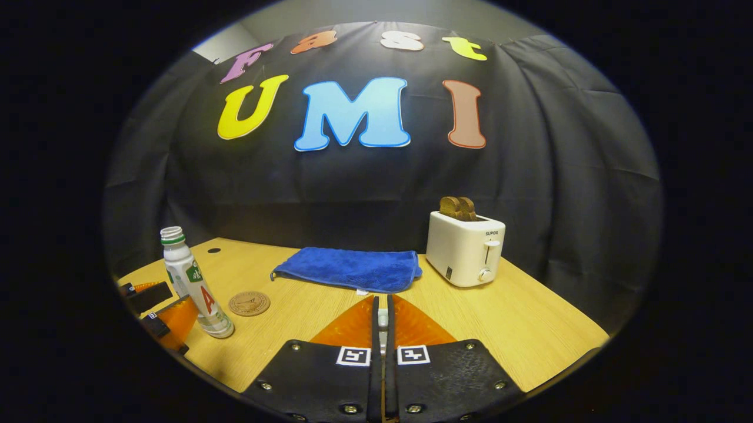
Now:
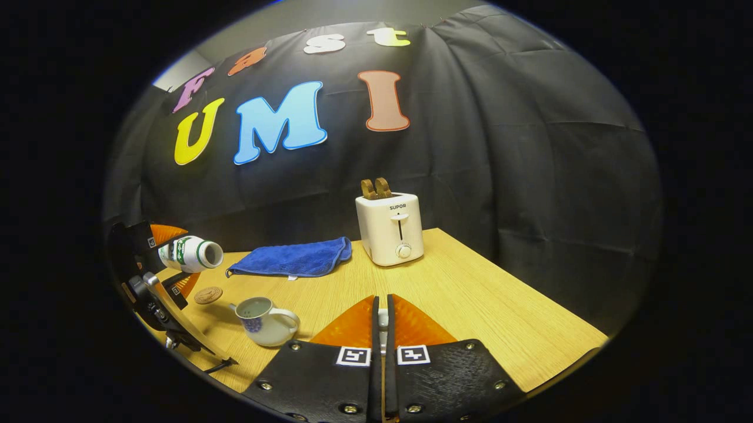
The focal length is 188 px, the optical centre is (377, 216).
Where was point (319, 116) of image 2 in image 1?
[403, 116]
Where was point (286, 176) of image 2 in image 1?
[356, 175]
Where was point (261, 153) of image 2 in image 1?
[330, 143]
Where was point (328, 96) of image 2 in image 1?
[412, 97]
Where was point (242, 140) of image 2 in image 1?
[308, 125]
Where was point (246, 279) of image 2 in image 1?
[299, 287]
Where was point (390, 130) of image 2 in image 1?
[469, 146]
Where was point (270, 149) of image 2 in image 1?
[343, 141]
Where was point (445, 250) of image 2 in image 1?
[510, 275]
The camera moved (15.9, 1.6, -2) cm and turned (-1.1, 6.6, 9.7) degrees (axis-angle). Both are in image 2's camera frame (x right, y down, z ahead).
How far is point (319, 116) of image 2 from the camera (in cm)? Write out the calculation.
Same point in image 1: (403, 116)
Lens distortion: too large to triangulate
Depth ~ 55.6 cm
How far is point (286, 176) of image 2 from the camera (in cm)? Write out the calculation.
Same point in image 1: (356, 175)
Lens distortion: too large to triangulate
Depth ~ 58.4 cm
